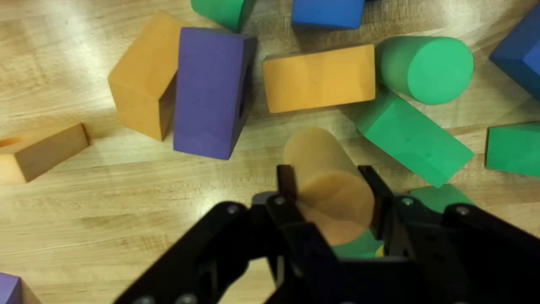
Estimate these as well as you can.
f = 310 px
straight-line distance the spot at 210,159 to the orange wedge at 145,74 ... 3.7 inches
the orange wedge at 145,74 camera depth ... 8.4 inches
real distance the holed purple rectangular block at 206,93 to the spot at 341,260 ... 4.8 inches
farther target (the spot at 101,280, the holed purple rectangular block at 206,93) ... the spot at 101,280
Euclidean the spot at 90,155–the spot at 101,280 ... 5.7 inches
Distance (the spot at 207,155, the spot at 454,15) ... 8.1 inches
